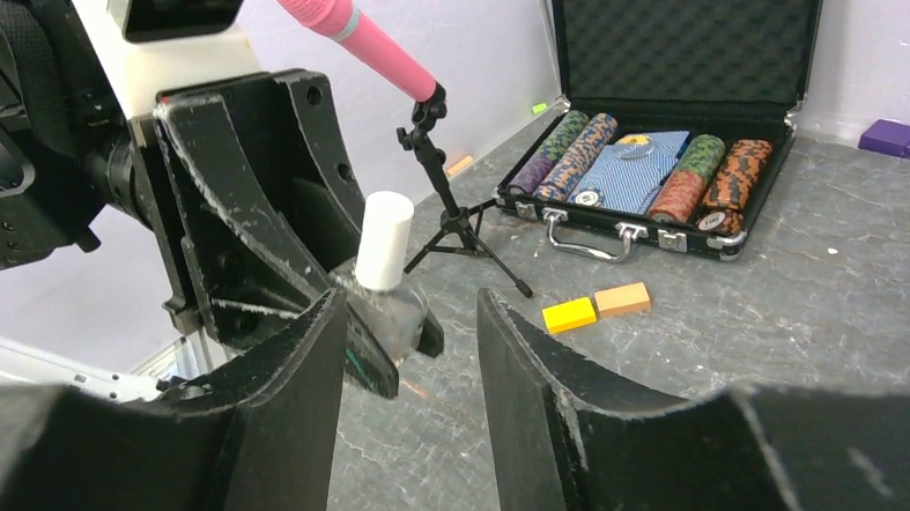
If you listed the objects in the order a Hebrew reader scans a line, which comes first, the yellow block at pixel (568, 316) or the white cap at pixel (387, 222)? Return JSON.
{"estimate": "the yellow block"}
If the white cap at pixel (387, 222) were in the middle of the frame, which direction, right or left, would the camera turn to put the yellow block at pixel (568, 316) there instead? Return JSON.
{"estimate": "right"}
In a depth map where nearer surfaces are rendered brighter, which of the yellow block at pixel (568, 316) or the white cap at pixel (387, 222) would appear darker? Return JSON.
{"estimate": "the yellow block"}
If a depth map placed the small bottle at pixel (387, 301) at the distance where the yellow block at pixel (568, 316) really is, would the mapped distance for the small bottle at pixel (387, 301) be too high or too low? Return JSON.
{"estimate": "too high"}
